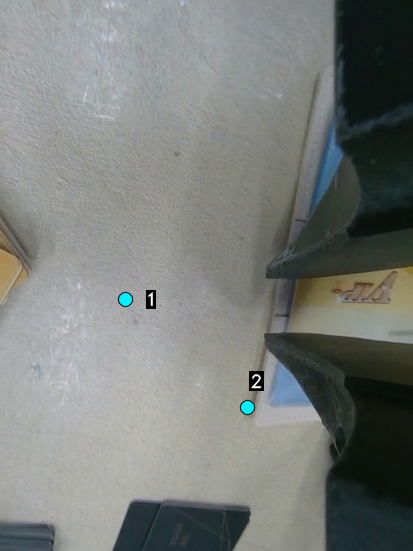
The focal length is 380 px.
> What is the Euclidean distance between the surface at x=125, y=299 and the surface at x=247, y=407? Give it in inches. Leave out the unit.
3.3
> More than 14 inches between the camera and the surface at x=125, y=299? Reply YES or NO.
NO
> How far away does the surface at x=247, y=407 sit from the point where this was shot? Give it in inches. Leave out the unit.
7.2
